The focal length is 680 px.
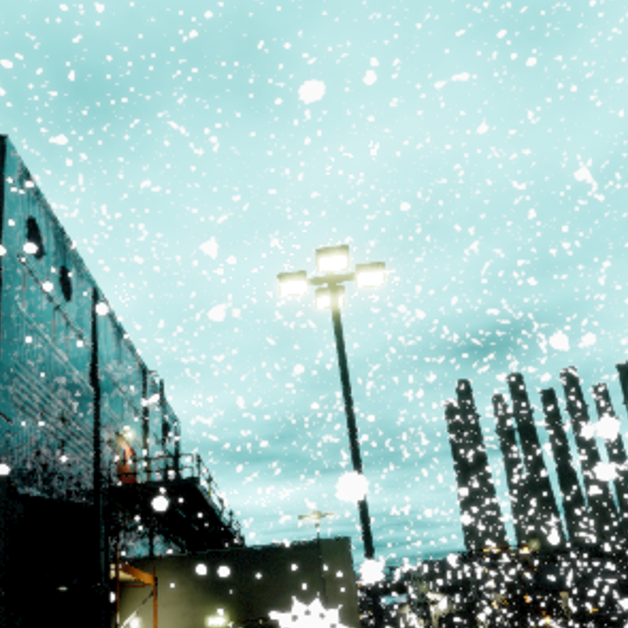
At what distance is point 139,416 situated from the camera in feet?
100

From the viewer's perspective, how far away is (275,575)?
20.6 meters

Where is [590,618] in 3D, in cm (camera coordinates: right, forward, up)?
(2873, 7008, -3242)

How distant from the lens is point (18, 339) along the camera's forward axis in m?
17.0

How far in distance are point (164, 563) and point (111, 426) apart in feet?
20.8

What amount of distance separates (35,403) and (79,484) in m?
3.97

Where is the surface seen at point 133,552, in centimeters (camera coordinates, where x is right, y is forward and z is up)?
(-725, 2540, -958)

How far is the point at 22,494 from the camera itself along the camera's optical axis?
20.3ft

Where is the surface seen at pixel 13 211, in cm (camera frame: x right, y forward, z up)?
(-782, 1752, 249)

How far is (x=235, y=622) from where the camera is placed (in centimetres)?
1871

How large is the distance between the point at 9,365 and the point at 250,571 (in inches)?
396

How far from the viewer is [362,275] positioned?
16.0 metres

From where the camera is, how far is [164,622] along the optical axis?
1984 centimetres

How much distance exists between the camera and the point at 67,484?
18.9 metres

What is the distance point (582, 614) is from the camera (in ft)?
231
